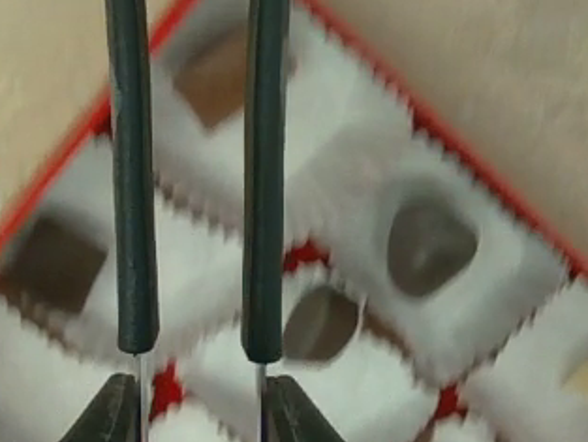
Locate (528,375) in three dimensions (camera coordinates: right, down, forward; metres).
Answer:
(0.088, 0.059, 0.316)

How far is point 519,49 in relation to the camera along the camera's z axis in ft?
0.979

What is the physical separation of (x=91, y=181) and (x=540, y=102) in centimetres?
16.0

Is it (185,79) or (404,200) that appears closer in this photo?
(185,79)

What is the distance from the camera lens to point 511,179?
31.0 cm

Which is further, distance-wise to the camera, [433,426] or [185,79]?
[433,426]

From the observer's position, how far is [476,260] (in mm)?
296

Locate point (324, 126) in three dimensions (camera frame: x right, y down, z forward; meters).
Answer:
(0.009, -0.031, 0.284)

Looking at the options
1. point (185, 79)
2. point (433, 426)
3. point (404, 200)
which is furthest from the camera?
point (433, 426)

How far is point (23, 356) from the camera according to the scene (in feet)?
0.945

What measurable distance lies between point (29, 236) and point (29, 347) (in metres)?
0.045

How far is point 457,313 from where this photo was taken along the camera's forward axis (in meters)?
0.301

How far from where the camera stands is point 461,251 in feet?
0.943

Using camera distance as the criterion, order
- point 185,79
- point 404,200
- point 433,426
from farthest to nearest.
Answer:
point 433,426 → point 404,200 → point 185,79

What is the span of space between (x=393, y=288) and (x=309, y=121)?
0.215ft

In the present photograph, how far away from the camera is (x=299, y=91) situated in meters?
0.276

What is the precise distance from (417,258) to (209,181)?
0.077 m

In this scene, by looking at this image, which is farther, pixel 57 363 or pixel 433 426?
pixel 433 426

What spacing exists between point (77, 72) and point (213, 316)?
0.095 metres

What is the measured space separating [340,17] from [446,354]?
4.93 inches

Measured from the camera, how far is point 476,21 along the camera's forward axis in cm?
29.3

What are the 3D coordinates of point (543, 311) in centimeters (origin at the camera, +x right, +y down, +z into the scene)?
(9.0, 3.3, 30.5)

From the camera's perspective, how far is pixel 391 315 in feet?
0.967
